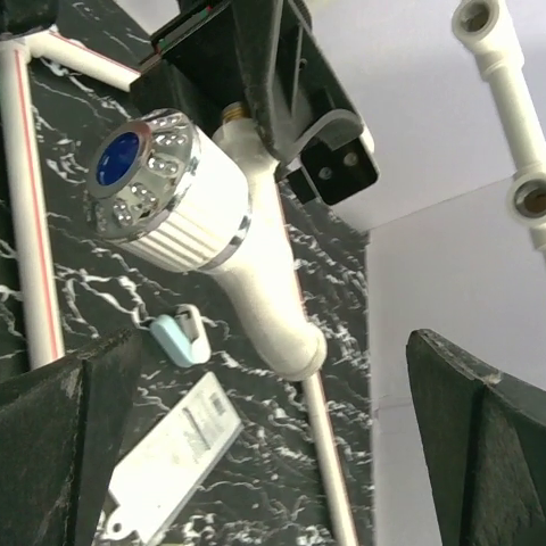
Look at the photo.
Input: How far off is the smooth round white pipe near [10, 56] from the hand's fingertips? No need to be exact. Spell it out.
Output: Forty-four centimetres
